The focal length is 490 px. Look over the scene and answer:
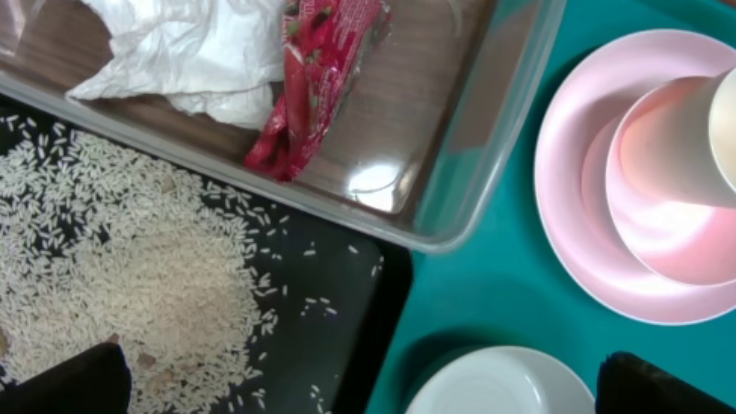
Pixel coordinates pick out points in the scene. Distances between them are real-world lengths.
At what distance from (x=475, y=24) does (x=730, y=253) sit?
0.216m

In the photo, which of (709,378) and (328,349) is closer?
(328,349)

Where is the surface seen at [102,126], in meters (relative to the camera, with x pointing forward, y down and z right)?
(0.220, -0.037, -0.120)

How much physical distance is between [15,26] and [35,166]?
83 mm

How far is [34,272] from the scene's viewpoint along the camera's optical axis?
0.915ft

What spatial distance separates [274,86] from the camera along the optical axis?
11.24 inches

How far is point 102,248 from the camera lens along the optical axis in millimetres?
283

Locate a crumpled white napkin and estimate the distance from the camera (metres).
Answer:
(198, 8), 0.259 metres

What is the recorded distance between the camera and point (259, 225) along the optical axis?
0.970 feet

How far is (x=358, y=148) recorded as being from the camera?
0.305m

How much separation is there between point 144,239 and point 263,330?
3.47 inches

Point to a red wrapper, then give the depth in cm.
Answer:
(321,68), 24.6 cm

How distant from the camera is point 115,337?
28.4 centimetres

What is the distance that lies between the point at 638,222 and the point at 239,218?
25.5 centimetres

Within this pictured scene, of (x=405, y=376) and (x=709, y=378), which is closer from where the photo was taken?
(x=405, y=376)

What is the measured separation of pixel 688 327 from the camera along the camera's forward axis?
1.090 feet

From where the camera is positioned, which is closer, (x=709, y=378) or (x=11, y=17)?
(x=11, y=17)

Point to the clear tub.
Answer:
[485,151]

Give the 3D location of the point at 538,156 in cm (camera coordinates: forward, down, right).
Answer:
(30.7, -3.2, 10.7)

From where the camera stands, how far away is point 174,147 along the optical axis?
22.2cm
